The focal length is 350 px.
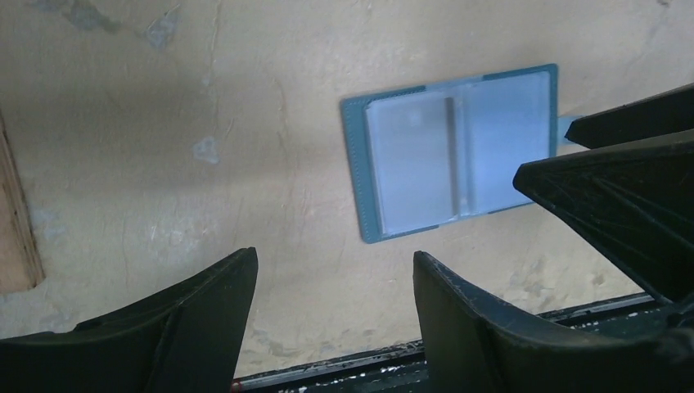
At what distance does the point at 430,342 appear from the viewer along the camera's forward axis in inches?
4.51

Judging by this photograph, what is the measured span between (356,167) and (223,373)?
15.8 centimetres

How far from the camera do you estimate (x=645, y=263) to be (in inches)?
5.30

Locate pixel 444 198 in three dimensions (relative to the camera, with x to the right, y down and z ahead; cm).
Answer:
(6.7, -0.1, 25.7)

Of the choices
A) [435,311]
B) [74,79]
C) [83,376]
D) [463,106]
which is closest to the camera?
[83,376]

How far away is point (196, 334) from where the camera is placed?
0.088 m

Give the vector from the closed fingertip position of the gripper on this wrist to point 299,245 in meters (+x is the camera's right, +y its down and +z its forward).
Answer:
(-0.030, 0.008, 0.105)

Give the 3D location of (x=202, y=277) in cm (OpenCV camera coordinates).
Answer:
(-4.6, 2.4, 10.6)

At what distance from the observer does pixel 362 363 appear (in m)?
0.295

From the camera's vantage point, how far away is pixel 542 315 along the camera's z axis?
1.063 ft

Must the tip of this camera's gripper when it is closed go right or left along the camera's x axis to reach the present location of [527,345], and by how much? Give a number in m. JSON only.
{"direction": "right", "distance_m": 0.036}

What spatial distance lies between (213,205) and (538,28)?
255mm

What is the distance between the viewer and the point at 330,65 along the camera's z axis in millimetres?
222

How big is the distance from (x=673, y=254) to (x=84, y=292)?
31.7cm

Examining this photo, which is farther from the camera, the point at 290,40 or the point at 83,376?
the point at 290,40

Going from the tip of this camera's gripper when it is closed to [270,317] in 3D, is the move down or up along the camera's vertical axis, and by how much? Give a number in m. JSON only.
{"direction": "down", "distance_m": 0.065}

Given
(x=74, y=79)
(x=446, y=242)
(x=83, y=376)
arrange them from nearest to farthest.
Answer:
(x=83, y=376) → (x=74, y=79) → (x=446, y=242)

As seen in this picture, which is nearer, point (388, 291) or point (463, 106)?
point (463, 106)

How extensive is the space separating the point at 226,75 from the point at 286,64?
1.44 inches

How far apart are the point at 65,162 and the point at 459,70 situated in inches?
10.05

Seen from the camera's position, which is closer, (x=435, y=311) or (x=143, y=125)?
(x=435, y=311)

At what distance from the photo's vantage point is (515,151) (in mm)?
259

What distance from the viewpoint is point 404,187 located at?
247mm

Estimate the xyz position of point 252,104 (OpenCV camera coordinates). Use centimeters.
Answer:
(-6.3, -5.9, 21.9)

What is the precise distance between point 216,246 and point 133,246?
2.04 inches

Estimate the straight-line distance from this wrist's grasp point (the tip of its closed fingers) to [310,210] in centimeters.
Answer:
10.3

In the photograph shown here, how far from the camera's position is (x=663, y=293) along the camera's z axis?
0.127 meters
